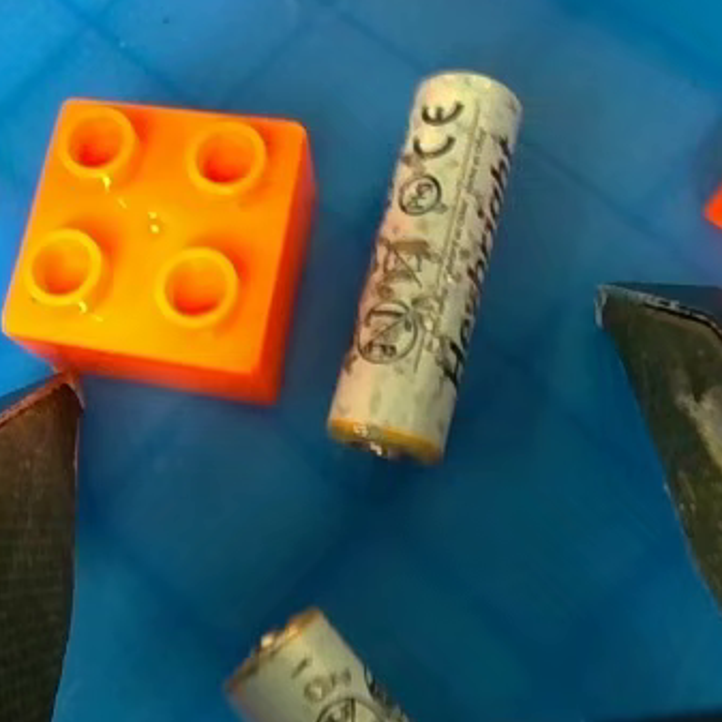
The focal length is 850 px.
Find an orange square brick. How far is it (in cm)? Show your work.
Position in the image: (161, 245)
Edges: (136, 379), (186, 110)
Apparent size = √((186 − 136)² + (379 − 110)²) = 274 px
True size ≈ 3.4 cm
Distance = focal length × true size ÷ apparent size = 850 × 3.4 ÷ 274 = 10.5 cm
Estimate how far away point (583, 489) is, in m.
0.104
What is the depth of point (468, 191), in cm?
10.2
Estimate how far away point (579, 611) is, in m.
0.100
